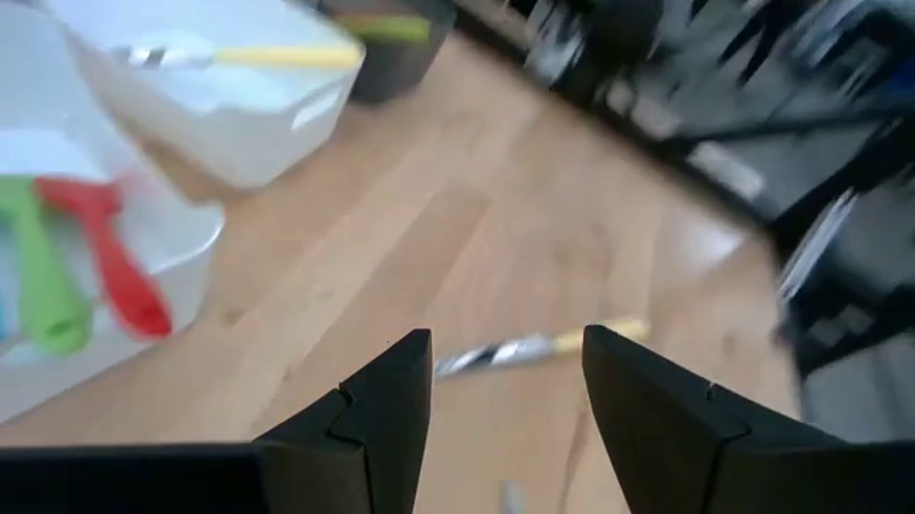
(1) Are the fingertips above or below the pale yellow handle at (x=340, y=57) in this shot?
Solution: Below.
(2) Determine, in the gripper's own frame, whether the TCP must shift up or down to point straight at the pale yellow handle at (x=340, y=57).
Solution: Up.
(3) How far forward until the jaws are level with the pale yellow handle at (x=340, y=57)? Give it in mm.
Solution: 308 mm.
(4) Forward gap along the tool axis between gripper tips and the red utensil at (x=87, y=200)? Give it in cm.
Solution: 14.4 cm.
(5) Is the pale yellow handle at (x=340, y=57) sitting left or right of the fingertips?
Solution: Left.
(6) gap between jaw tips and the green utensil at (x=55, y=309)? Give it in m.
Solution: 0.152 m.
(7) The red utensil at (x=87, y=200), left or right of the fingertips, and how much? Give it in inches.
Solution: Left by 8.3 in.
